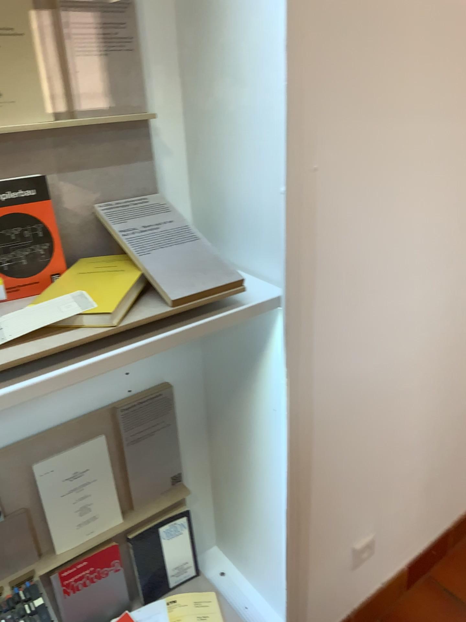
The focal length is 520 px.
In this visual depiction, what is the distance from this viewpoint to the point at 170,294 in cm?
85

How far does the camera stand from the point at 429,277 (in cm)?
115

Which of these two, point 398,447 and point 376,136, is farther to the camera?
point 398,447

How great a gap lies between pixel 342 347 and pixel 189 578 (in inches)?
35.8

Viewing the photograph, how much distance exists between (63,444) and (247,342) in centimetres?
48

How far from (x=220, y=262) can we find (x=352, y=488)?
70cm

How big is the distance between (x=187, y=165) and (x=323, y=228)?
1.22ft

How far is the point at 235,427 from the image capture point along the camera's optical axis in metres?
1.32

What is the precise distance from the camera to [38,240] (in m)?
0.92

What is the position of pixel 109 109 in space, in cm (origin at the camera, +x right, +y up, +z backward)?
(-23, 37, -97)

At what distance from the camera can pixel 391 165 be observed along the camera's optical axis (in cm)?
98

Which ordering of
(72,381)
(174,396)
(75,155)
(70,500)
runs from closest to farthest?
(72,381) → (75,155) → (70,500) → (174,396)

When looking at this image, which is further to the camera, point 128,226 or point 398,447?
point 398,447

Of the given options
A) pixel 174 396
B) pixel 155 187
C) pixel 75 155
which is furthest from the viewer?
pixel 174 396

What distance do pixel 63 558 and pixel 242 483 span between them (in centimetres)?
47

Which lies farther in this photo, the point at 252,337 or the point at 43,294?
the point at 252,337

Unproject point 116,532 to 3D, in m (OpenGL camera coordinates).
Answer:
(-0.29, -0.57, -1.30)

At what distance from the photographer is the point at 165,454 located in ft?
4.49

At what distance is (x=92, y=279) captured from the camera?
901mm

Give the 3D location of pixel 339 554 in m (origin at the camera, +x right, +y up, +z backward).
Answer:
(0.27, -0.63, -1.29)

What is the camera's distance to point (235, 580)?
4.85 ft

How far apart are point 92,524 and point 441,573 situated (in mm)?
1172

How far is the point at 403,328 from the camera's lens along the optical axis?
1.14 m
